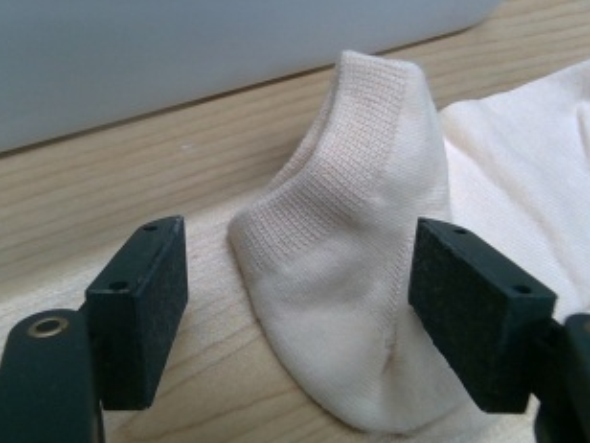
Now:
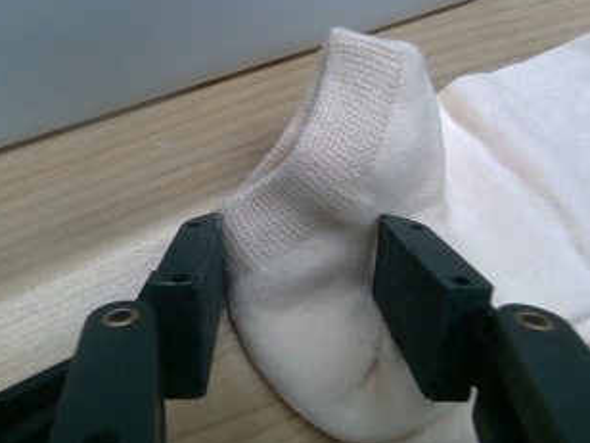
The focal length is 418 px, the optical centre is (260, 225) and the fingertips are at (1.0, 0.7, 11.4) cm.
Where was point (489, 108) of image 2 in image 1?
[480, 132]
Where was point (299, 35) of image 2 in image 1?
[311, 53]
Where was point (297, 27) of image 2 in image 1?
[309, 47]
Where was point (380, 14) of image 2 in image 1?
[382, 38]
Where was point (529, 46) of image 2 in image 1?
[515, 75]
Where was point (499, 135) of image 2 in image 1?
[489, 156]
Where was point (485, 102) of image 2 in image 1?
[477, 126]
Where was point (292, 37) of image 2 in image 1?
[306, 54]
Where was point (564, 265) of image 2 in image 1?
[547, 274]
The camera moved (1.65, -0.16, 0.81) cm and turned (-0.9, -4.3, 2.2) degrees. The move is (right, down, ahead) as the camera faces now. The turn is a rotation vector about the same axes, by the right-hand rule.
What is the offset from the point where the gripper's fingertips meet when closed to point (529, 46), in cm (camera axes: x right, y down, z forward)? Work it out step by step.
Same point in image 1: (515, 75)
Lens distortion: small
Corrected for the turn = (515, 75) rotated by (0.9, 4.3, -2.2) degrees = (555, 49)
Shift in x = 555 - 529 = 26 px
Pixels from centre = 555 - 260 = 295 px
Depth = (focal length * move right - pixels from centre * move ahead) / shift = (418 * 1.65 - 295 * 0.81) / 26 = (689.7 - 238.95) / 26 = 450.75 / 26 = 17.3 cm
Right of the camera ≈ 11.3 cm
Down from the camera ≈ -7.5 cm
Offset = (right, down, depth) - fingertips = (11.3, -7.5, 17.3) - (1.0, 0.7, 11.4) = (10.3, -8.2, 5.9) cm
Between the fingers? no
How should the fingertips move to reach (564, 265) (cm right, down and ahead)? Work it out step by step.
Same point in image 1: (547, 274)
Lens distortion: small
Corrected for the turn = (547, 274) rotated by (0.9, 4.3, -2.2) degrees = (597, 258)
Shift in x = 597 - 564 = 33 px
Pixels from centre = 597 - 260 = 337 px
Depth = (focal length * move right - pixels from centre * move ahead) / shift = (418 * 1.65 - 337 * 0.81) / 33 = (689.7 - 272.97) / 33 = 416.73 / 33 = 12.6 cm
Right of the camera = (x - centre x) * depth / focal length = (564 - 260) * 12.6 / 418 = 9.2 cm
Down from the camera = (y - centre y) * depth / focal length = (265 - 225) * 12.6 / 418 = 1.2 cm
Offset = (right, down, depth) - fingertips = (9.2, 1.2, 12.6) - (1.0, 0.7, 11.4) = (8.2, 0.5, 1.2) cm
Between the fingers? no
